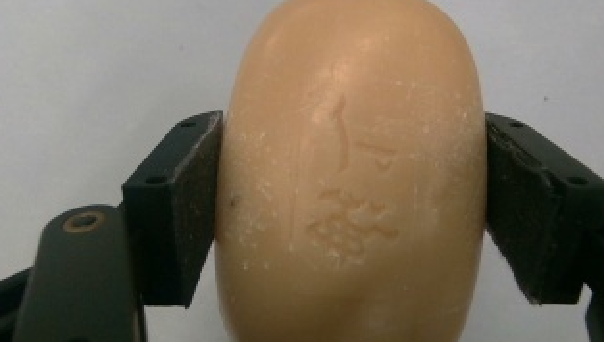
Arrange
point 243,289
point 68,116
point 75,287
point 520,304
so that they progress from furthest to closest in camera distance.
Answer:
point 68,116, point 520,304, point 243,289, point 75,287

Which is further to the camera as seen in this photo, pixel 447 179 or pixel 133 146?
pixel 133 146

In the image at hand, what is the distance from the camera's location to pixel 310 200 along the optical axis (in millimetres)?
75

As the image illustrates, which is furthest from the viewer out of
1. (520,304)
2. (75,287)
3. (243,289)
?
(520,304)

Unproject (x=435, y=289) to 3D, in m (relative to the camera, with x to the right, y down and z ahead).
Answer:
(0.025, 0.022, 0.077)

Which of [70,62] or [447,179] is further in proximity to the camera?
[70,62]

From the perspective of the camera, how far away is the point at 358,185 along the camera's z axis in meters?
0.075

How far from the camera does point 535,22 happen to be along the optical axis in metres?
0.162

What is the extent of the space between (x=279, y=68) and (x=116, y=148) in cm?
10.9

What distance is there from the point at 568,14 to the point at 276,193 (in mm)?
157

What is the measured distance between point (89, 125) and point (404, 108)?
0.452 feet

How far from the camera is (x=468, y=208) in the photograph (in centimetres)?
8.0

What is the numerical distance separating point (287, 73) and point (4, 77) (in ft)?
0.496

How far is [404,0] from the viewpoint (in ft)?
0.279

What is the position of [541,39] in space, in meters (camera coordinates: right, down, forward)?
(0.097, -0.053, 0.161)

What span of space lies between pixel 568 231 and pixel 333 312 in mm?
43

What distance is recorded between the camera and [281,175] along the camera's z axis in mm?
76

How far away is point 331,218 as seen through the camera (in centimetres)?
7.5

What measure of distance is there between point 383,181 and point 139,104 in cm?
12.5

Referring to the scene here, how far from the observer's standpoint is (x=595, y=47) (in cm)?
15.9

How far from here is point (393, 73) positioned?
0.252 feet

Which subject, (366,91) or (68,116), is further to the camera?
(68,116)

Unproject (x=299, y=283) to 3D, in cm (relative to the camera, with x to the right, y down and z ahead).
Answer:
(0.0, 2.0, 7.5)
